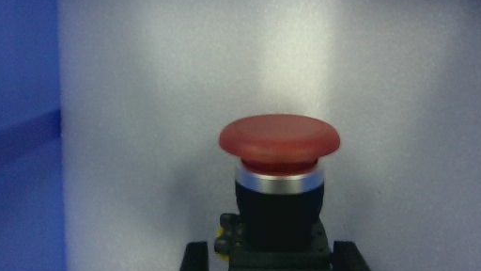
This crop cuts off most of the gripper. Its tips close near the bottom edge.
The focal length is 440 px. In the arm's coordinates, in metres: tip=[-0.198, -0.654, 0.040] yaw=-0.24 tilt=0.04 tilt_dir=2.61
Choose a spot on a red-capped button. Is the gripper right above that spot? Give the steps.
Red-capped button: pixel (278, 145)
Where the gripper would land: (269, 267)
Error right in the image ≈ 0.002 m
Error up in the image ≈ 0.049 m
Image right, in the arm's axes = (cos(yaw), sin(yaw)) = (cos(-0.24), sin(-0.24)) = (0.971, -0.238)
Image up, in the arm's axes = (-sin(yaw), cos(yaw)) = (0.238, 0.971)
Move = error right × image right + error up × image up = 0.002 × (0.971, -0.238) + 0.049 × (0.238, 0.971) = (0.014, 0.047) m
Goal = tip + move = (-0.198, -0.654) + (0.014, 0.047) = (-0.184, -0.607) m
Distance to move = √(0.014² + 0.047²) = 0.049 m
Lined up (within 0.02 m)? 0.049 ≥ 0.02, so no
